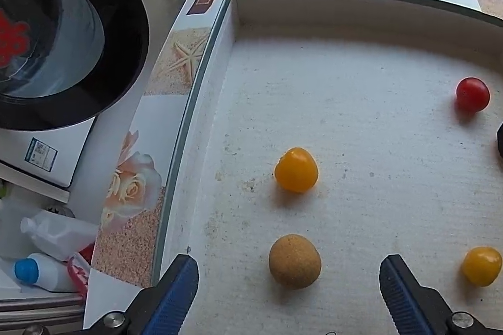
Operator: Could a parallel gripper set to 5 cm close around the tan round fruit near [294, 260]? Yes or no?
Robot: yes
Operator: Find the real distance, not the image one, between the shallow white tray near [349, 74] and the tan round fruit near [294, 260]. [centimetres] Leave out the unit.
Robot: 12
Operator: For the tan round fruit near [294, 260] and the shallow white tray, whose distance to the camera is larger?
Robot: shallow white tray
